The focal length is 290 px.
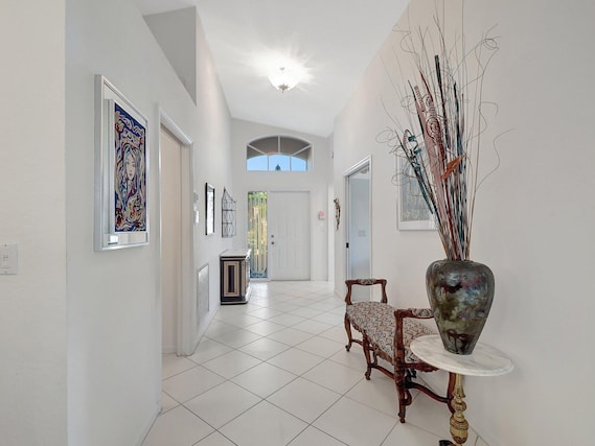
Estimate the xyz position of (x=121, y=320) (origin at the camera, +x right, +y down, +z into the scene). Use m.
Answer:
(-0.93, 0.51, 1.49)

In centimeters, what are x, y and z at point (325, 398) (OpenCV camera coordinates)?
(21, 133, 217)

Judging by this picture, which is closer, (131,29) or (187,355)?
(131,29)

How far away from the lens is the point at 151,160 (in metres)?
1.92

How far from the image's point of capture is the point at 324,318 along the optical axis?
4.09 meters

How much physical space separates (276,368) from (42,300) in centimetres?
203

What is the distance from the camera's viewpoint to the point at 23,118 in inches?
41.6

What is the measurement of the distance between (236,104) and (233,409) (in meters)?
5.31

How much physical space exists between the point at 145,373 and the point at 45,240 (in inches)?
45.7

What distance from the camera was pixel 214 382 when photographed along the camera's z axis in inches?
92.8

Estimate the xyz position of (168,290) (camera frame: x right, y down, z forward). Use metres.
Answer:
(-1.31, 0.69, 2.89)

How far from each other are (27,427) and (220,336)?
2.37m

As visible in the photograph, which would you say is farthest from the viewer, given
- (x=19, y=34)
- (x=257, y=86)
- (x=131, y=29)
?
(x=257, y=86)

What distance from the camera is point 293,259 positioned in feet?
22.3

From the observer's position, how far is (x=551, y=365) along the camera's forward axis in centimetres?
134

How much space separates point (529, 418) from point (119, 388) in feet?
6.83

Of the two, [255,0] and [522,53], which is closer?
[522,53]

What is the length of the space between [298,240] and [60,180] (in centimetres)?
585

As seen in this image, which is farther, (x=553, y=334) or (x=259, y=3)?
(x=259, y=3)

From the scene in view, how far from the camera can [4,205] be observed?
1.05m

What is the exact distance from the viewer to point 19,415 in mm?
1060

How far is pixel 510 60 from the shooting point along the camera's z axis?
1556mm

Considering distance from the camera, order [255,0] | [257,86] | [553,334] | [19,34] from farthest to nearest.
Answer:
[257,86] → [255,0] → [553,334] → [19,34]
